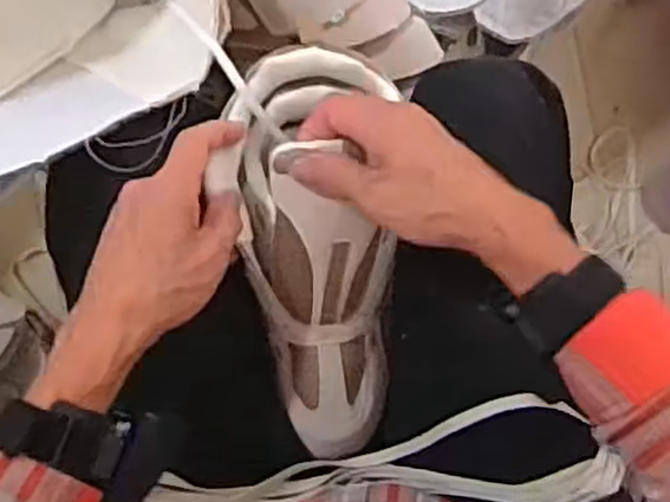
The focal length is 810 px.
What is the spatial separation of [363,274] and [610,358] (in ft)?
0.552

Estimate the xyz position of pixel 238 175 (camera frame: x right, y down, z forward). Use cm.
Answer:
(-5.9, -4.6, 51.2)

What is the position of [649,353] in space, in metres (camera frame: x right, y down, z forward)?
(0.148, 0.048, 0.369)

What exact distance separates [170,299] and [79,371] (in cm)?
5.7

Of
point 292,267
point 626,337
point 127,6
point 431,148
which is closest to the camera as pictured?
point 626,337

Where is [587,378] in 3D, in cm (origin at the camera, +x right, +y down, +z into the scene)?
(12.5, 6.3, 38.8)

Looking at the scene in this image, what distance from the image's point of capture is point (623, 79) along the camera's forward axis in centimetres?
91.4

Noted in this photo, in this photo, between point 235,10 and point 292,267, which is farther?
point 235,10

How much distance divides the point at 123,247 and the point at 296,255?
0.350 feet

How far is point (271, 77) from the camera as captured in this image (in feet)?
1.662

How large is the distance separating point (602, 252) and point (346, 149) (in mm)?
542

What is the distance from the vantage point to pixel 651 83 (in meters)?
0.918

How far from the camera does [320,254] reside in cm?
47.2

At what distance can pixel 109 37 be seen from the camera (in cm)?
53.2

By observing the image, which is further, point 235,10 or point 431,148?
point 235,10

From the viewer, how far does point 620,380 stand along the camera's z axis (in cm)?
37.5

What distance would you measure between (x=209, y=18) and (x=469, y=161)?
189 mm

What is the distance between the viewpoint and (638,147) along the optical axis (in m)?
0.910

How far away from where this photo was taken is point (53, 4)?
519mm

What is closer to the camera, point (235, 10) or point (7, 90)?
point (7, 90)

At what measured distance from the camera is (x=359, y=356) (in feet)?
1.688

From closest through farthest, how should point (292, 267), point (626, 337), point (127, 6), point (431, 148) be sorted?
point (626, 337), point (431, 148), point (292, 267), point (127, 6)
